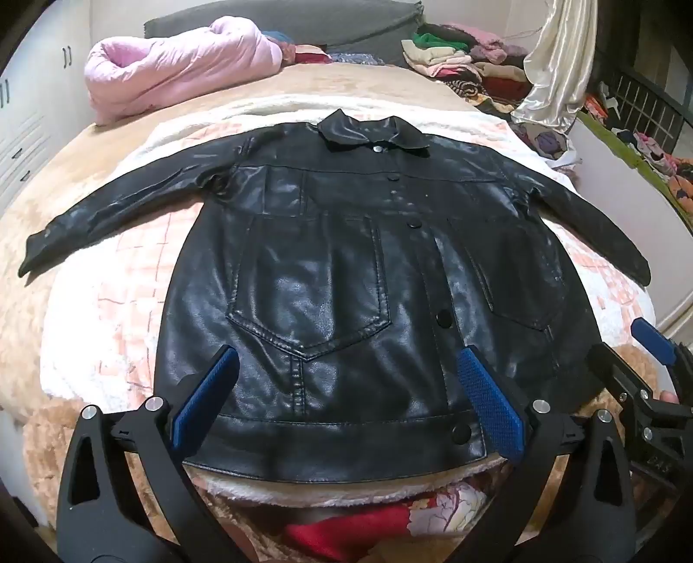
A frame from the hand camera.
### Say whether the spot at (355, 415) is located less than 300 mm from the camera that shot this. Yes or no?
Yes.

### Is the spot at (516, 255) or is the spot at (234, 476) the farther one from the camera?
The spot at (516, 255).

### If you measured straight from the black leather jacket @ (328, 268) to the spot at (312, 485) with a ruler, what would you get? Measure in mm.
About 166 mm.

